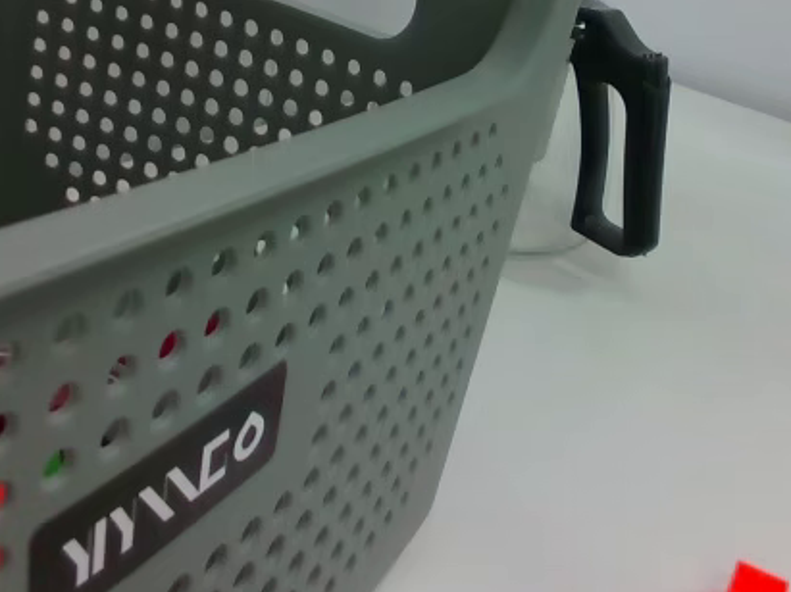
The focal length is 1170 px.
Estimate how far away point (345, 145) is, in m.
0.186
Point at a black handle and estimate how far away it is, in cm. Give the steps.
Pixel: (612, 58)
Edge pixels: (620, 12), (620, 254)
Apparent size = 254 - 12 = 242 px
Real size ~ 10.7 cm
Distance from the camera = focal length * real size / apparent size = 1170 * 10.7 / 242 = 51.7 cm
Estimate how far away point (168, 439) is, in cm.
18.1
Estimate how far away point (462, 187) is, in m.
0.261
